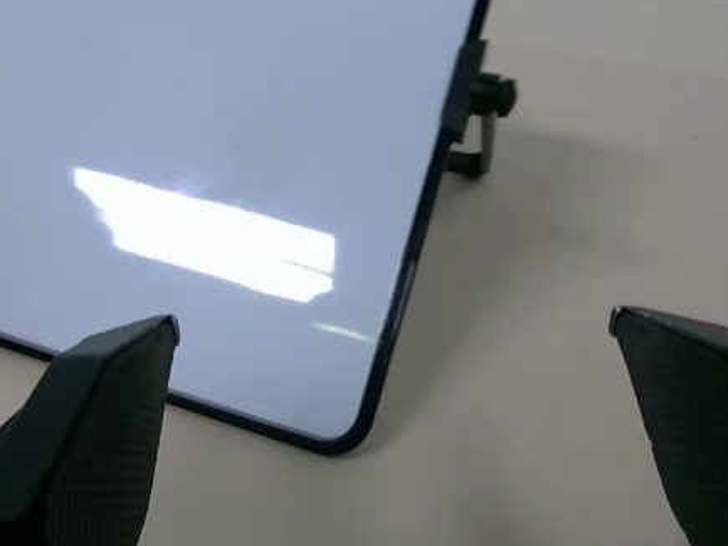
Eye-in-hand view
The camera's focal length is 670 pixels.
How far away from the viewer does the spot at column 429, row 183 sit (millimeters)? approximately 226 mm
Where along the depth axis is the spot at column 725, row 513, counting from the camera (millimeters)? approximately 77 mm
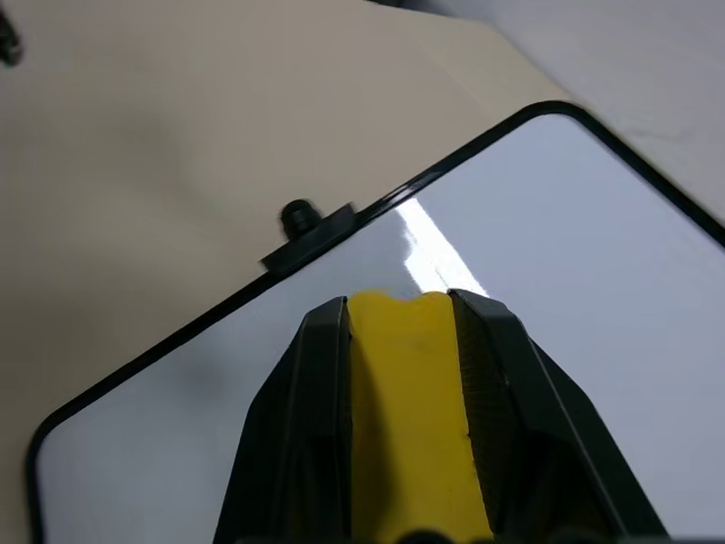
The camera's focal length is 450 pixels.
How far away from the viewer does the spot at column 163, row 384 sit (millimeters)? approximately 131 mm
Where along the depth axis is the spot at column 573, row 411, counting from the camera (millimeters)? approximately 65 mm
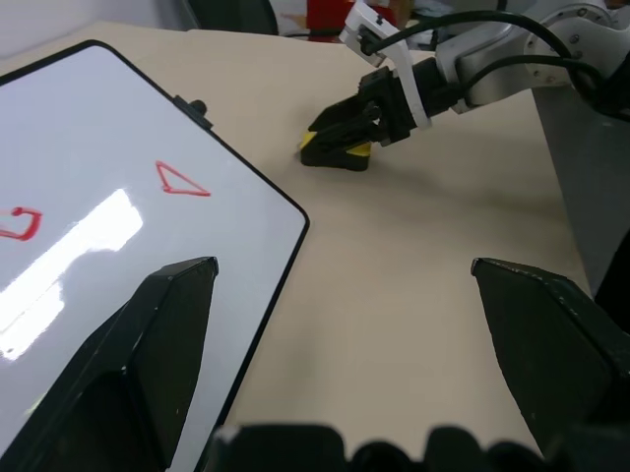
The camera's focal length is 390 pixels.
How far away from the viewer does the spot at column 328, row 230 sit (millimeters)? approximately 305 mm
Where along the depth axis is the spot at column 116, row 71, counting from the camera (millimeters)? approximately 241 mm
